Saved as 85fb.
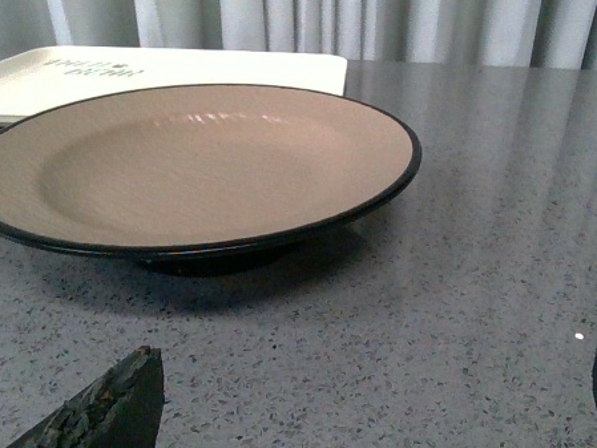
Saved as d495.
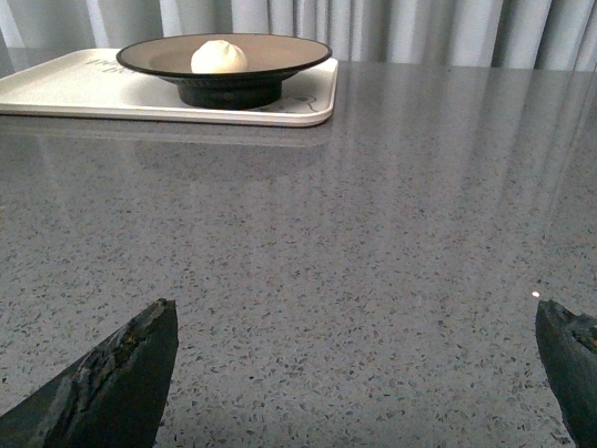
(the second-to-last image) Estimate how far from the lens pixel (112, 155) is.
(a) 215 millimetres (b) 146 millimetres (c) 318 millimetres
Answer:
(c) 318 millimetres
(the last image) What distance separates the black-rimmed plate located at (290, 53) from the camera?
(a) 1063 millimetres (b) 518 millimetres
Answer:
(b) 518 millimetres
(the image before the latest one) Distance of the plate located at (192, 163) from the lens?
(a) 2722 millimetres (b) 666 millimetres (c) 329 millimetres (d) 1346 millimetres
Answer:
(c) 329 millimetres
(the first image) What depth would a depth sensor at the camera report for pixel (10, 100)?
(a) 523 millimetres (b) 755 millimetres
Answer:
(a) 523 millimetres
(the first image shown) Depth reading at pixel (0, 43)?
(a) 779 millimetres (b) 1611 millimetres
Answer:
(a) 779 millimetres
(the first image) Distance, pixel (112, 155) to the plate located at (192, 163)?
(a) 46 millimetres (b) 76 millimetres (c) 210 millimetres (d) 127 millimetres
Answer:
(a) 46 millimetres
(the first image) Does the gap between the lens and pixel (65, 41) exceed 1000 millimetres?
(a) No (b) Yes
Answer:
(a) No
